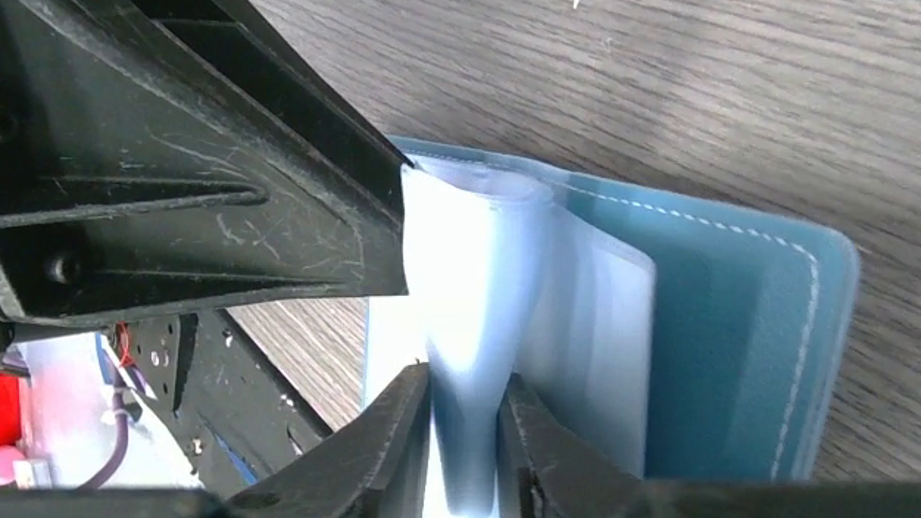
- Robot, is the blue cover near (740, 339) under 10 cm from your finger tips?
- yes
